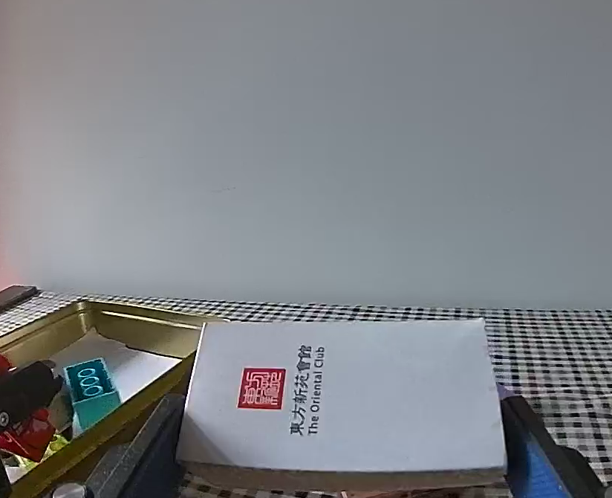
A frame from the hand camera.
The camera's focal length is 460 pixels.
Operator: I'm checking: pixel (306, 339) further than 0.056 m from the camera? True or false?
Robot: true
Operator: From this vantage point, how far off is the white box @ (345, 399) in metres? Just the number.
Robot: 0.099
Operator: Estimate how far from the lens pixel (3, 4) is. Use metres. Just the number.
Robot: 0.588
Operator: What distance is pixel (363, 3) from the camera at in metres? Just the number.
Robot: 0.446
